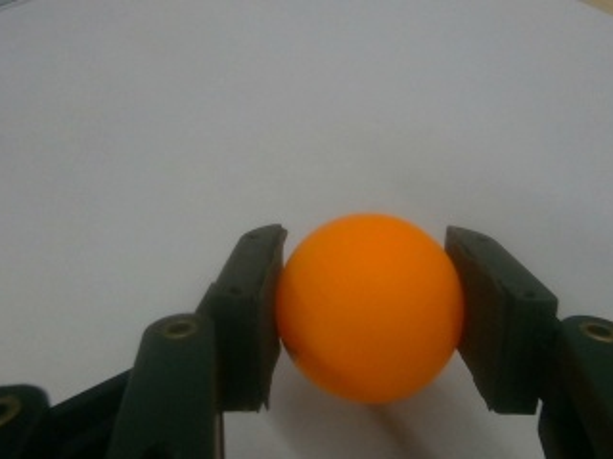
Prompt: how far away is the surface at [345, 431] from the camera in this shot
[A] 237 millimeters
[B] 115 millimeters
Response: [B] 115 millimeters

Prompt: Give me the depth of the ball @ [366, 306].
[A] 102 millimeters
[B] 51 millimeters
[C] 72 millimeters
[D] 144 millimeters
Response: [C] 72 millimeters

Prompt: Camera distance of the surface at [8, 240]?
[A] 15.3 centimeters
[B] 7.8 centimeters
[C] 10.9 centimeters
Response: [A] 15.3 centimeters

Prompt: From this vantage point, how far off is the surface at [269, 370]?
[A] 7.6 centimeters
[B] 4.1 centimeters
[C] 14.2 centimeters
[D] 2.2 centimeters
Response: [A] 7.6 centimeters

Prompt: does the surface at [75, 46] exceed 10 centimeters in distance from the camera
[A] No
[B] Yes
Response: [B] Yes

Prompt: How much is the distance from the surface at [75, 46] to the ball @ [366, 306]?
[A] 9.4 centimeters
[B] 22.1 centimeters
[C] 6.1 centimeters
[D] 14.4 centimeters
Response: [B] 22.1 centimeters

